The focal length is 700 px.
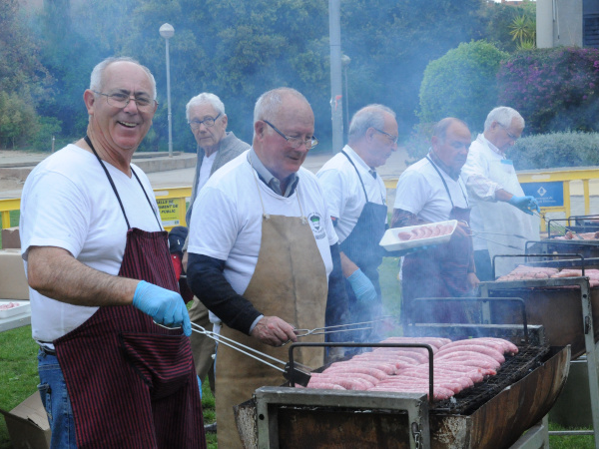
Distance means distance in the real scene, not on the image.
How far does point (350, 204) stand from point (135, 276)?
2.36 m

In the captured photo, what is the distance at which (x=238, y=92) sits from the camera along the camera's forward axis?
1378 inches

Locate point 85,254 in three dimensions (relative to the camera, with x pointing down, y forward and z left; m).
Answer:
(0.10, 2.25, 0.68)

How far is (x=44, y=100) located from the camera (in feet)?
113

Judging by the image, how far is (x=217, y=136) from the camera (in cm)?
506

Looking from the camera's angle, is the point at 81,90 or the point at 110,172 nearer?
the point at 110,172

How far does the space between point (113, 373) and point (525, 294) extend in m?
2.83

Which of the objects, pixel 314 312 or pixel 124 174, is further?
pixel 314 312

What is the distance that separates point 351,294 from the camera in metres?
4.36

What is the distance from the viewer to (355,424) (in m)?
2.23

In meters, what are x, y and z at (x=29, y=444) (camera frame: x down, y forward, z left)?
(1.38, 4.42, 1.69)

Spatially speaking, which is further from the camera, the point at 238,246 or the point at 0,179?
the point at 0,179

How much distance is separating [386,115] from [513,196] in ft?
5.90

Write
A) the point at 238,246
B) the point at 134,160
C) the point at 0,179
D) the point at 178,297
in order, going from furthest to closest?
the point at 134,160, the point at 0,179, the point at 238,246, the point at 178,297

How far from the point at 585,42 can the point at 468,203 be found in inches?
1061

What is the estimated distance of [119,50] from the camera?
34.4 m

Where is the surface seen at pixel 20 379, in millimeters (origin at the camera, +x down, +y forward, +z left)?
(1412, 6420, 2538)

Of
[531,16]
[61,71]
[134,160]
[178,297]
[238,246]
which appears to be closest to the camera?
[178,297]

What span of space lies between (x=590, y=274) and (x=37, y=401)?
3672 mm

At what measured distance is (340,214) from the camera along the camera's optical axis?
14.8 feet

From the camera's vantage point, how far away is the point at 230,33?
112 ft

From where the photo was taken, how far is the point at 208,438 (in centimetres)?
499

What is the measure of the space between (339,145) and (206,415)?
8472 millimetres
